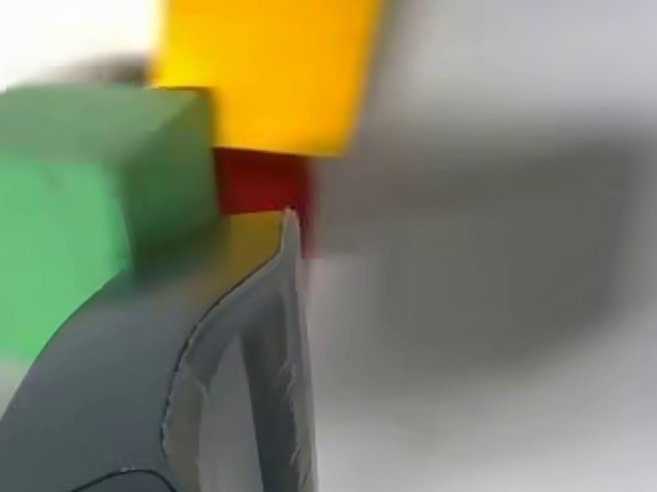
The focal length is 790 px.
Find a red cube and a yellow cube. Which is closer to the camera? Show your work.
Red cube: at (262, 185), depth ≈ 16.8 cm
Yellow cube: at (266, 19), depth ≈ 14.5 cm
Comparison: 14.5 < 16.8
Closer: yellow cube
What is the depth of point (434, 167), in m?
0.215
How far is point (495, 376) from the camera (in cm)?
26.9
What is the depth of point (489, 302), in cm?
24.8
